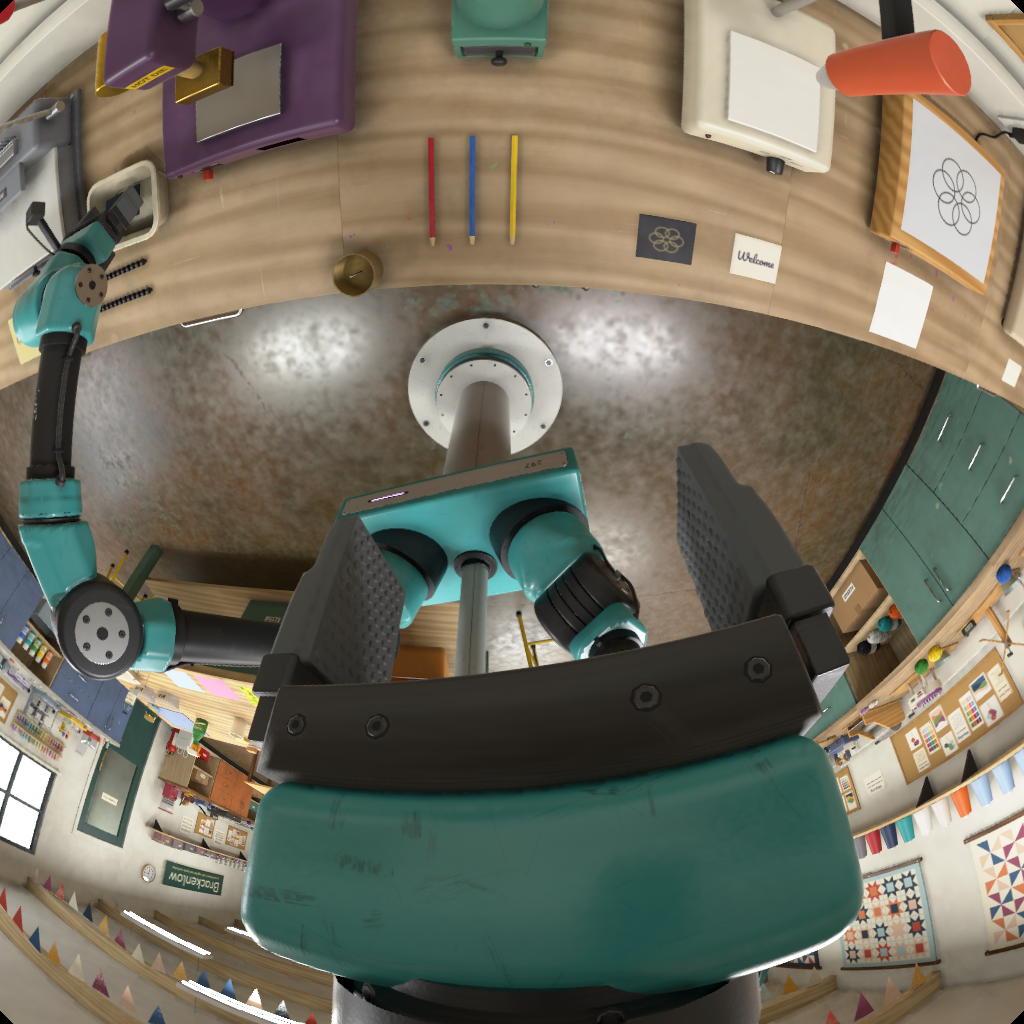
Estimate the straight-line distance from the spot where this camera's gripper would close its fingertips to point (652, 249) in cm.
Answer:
51.4

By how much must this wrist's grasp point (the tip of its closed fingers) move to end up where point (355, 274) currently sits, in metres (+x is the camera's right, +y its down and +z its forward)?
(-0.198, -0.300, 0.325)

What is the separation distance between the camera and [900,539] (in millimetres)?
1604

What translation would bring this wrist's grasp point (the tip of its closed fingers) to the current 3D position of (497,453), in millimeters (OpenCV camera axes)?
(-38, -144, 888)

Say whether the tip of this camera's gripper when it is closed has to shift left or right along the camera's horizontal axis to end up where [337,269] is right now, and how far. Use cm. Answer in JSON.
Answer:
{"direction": "left", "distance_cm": 22.5}

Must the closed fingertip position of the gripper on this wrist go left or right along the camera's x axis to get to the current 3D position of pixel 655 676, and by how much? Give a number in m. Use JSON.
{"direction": "right", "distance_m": 0.018}

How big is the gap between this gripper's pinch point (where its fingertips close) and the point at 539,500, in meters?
0.626

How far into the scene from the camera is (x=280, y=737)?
6.4 centimetres

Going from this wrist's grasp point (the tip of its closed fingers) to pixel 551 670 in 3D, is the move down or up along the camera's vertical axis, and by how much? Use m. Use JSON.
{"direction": "down", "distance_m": 0.020}

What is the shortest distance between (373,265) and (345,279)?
0.218 feet

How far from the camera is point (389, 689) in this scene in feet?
0.224

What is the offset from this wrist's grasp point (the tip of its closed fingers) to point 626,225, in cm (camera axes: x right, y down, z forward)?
(14.1, -36.9, 31.9)

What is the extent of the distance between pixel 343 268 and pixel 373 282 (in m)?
0.067

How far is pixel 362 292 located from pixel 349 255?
0.053 meters

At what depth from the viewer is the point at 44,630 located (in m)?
2.390

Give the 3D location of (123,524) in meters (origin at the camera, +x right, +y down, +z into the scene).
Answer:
(-2.365, 0.076, 1.871)

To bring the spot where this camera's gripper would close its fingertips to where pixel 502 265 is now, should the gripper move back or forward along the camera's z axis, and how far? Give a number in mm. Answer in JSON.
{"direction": "forward", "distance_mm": 357}

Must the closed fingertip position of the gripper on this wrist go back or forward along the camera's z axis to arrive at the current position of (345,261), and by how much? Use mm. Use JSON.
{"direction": "forward", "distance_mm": 336}

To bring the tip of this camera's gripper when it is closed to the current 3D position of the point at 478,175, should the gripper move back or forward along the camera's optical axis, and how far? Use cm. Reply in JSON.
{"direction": "forward", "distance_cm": 27.9}

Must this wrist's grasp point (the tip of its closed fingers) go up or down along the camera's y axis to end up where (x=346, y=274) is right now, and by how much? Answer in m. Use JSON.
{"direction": "up", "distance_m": 0.319}
